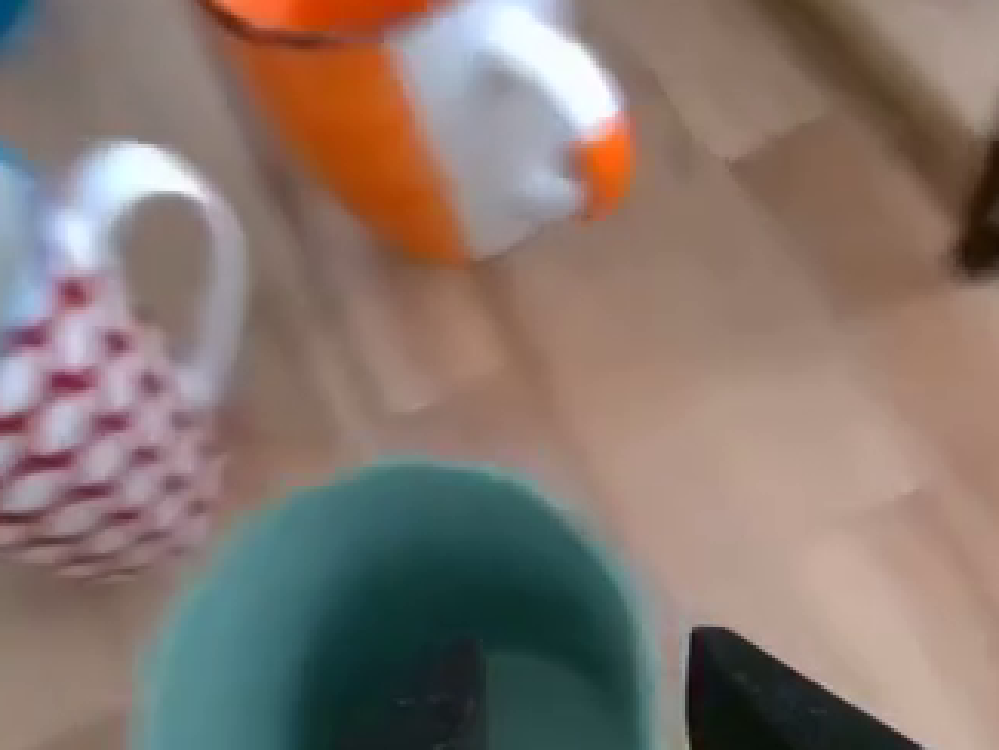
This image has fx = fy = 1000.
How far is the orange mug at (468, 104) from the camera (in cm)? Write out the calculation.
Actual span ≈ 8.7 cm
Edges: (259, 104), (622, 104)
Span in the image = 622 − 259 = 363 px
Depth = focal length × actual span / span in the image = 1000 × 8.7 / 363 = 24.0 cm
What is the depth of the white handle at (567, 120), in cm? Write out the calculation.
Actual span ≈ 4.6 cm
Edges: (536, 16), (596, 217)
Span in the image = √((596 − 536)² + (217 − 16)²) = 210 px
Depth = focal length × actual span / span in the image = 1000 × 4.6 / 210 = 21.9 cm
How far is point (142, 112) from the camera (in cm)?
36.5
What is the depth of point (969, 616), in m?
0.24
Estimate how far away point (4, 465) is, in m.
0.21
